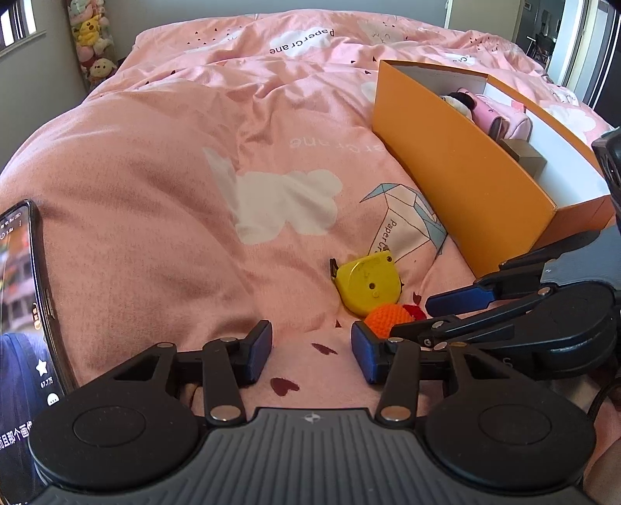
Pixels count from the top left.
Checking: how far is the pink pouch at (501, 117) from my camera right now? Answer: 0.301 m
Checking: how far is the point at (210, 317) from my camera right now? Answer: 0.142 m
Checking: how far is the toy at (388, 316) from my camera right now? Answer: 0.210 m
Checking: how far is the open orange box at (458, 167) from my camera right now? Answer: 0.236 m
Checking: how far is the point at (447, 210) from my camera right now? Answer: 0.273 m
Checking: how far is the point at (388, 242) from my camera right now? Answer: 0.265 m
